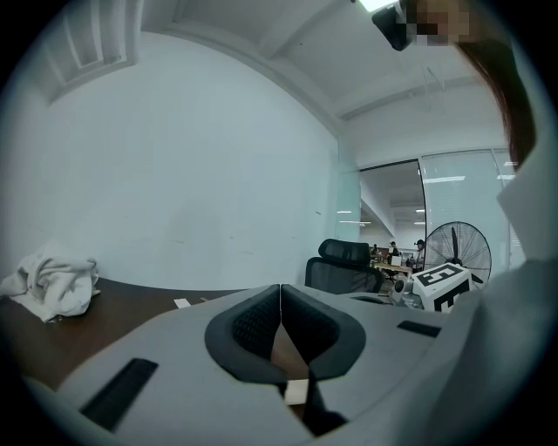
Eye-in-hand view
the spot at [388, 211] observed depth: 456.8 cm
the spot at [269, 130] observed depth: 96.1 cm
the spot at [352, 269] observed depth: 85.4 cm
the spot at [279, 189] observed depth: 101.3 cm
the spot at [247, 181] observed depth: 84.1 cm
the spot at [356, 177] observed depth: 195.6 cm
